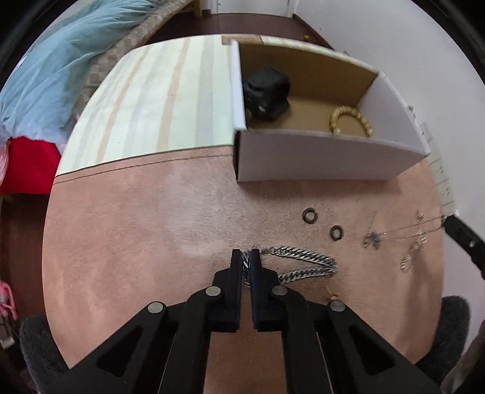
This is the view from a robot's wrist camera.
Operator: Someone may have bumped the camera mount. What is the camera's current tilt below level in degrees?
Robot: 71
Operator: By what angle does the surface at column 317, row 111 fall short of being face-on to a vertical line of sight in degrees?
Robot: 1
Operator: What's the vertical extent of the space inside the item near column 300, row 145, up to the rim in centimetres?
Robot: 6.9
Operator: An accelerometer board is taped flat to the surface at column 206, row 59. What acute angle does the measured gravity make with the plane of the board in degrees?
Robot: 90
